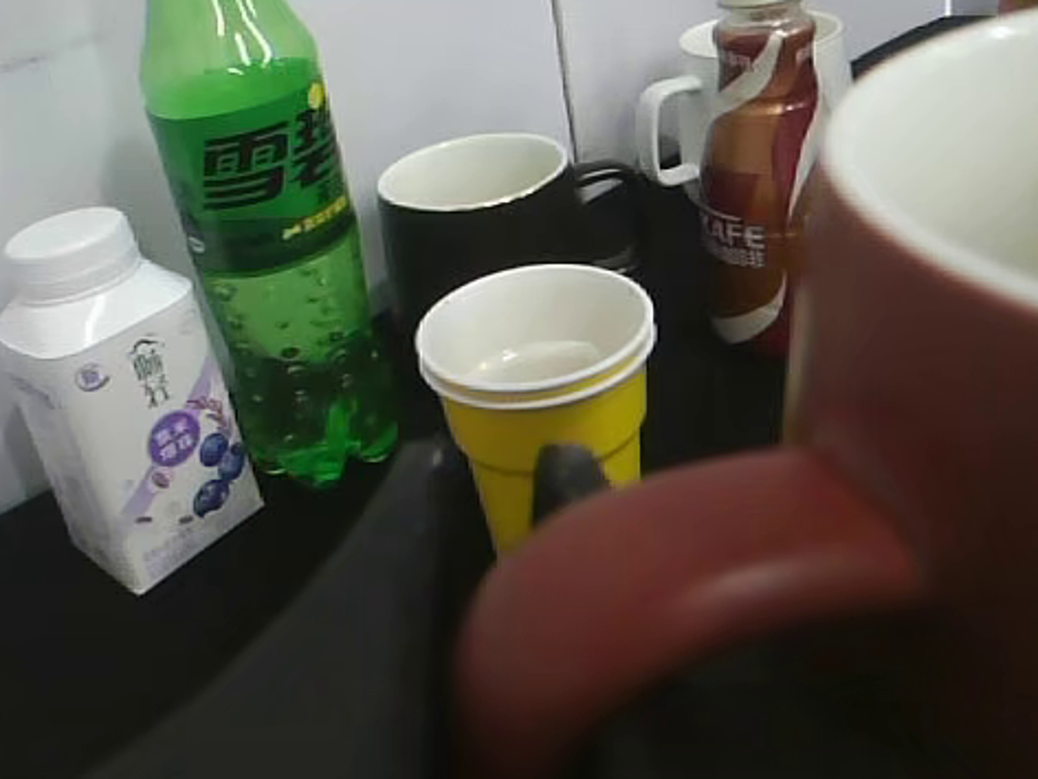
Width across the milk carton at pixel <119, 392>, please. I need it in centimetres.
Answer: 6.7 centimetres
